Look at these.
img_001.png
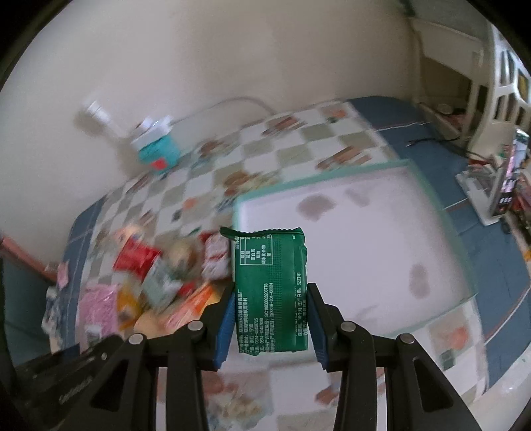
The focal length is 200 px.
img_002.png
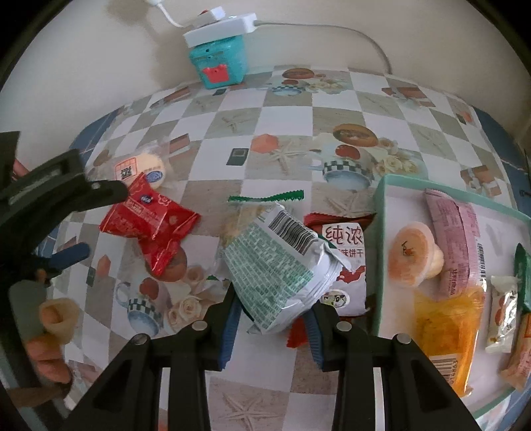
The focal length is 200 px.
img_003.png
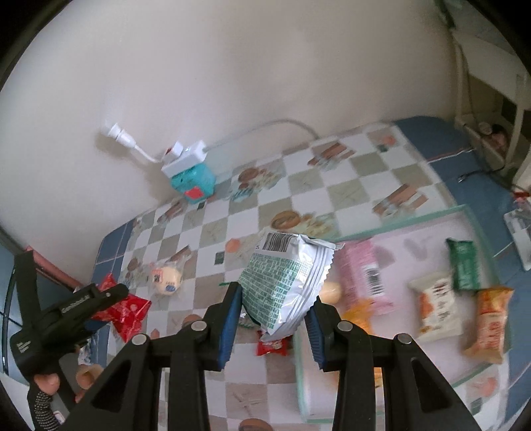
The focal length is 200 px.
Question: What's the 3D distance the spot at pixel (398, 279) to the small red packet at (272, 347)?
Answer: 0.186 m

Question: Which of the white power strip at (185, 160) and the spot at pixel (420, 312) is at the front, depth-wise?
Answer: the spot at pixel (420, 312)

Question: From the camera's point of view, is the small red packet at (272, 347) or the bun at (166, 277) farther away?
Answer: the bun

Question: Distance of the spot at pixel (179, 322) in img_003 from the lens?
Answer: 0.315 m

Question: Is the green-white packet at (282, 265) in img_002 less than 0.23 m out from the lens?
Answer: yes

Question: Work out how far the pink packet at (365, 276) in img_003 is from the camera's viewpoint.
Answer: 0.212 m

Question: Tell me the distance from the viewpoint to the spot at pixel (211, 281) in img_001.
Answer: 0.256 m

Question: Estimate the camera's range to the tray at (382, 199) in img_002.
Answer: 0.138 m

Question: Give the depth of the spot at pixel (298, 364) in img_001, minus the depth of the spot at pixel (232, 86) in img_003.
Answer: -0.131 m

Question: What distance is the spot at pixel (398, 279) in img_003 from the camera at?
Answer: 0.224 m

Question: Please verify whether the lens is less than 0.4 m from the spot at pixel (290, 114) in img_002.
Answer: yes

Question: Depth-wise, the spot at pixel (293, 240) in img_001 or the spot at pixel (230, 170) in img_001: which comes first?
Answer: the spot at pixel (293, 240) in img_001

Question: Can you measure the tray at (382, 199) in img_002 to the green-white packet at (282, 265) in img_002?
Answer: 0.100 m

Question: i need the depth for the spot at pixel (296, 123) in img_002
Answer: 0.213 m

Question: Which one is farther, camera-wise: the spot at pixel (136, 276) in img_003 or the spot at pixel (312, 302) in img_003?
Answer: the spot at pixel (136, 276) in img_003

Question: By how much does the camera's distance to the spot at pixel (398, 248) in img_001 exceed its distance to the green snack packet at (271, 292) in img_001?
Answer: 0.124 m

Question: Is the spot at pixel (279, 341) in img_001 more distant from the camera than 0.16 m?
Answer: no

